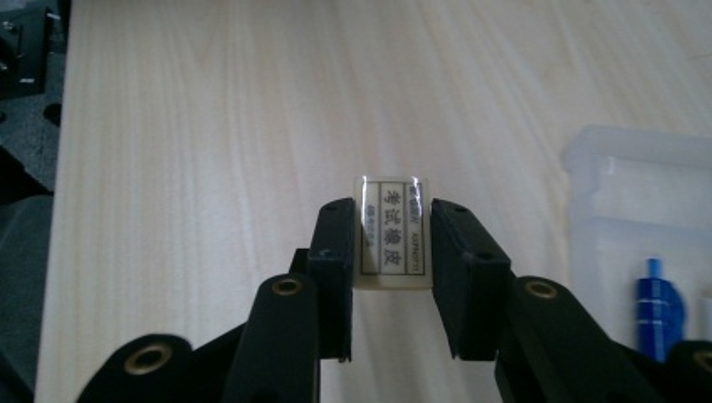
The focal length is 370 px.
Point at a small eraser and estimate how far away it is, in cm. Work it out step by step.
Position in the image: (392, 254)
Endpoints: (392, 178), (392, 287)
Span in the image = 287 − 178 = 109 px
True span ≈ 2.7 cm
Depth = focal length × true span ÷ span in the image = 370 × 2.7 ÷ 109 = 9.2 cm
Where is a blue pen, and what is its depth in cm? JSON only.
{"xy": [660, 306], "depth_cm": 13.6}
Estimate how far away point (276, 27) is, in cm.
19.8
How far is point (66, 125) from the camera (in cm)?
17.4
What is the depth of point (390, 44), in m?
0.195
